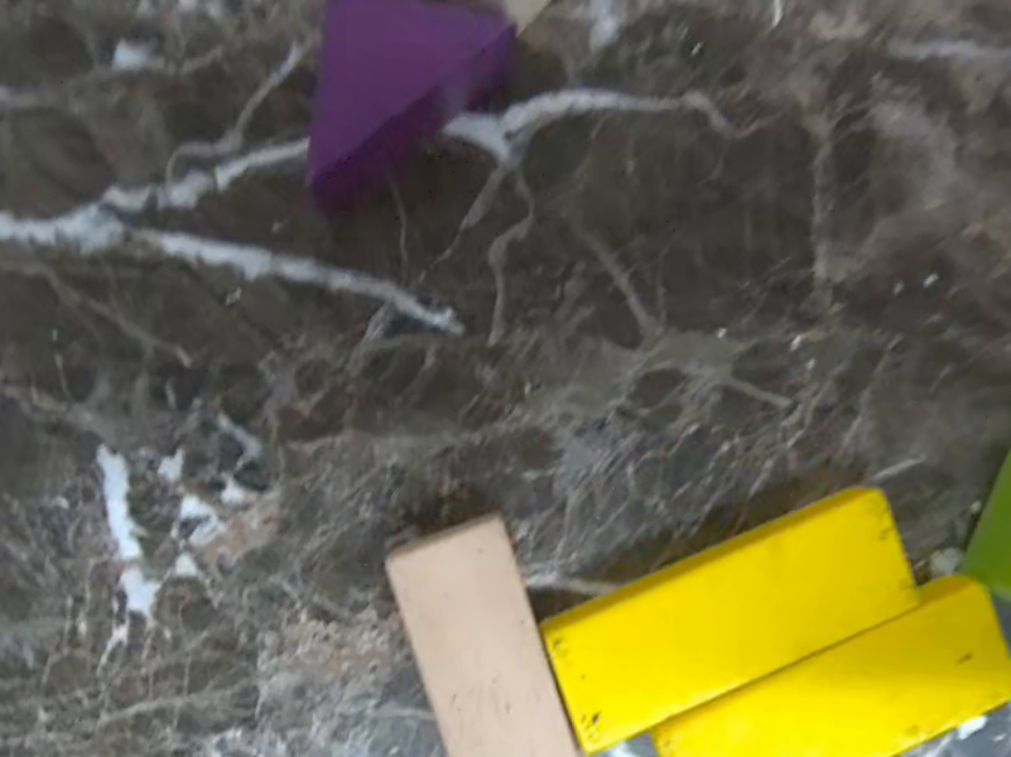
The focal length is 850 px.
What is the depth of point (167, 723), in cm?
20.7
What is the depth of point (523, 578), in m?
0.201
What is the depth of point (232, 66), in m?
0.209
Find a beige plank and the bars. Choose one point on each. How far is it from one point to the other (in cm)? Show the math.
Beige plank: at (499, 722), depth ≈ 20.0 cm
Bars: at (726, 617), depth ≈ 20.5 cm
Offset across the image ≈ 5.9 cm
Depth offset = 20.5 - 20.0 = 0.5 cm
Straight-line distance = √(offset across the image² + depth offset²) = √(5.9² + 0.5²) = 5.9 cm
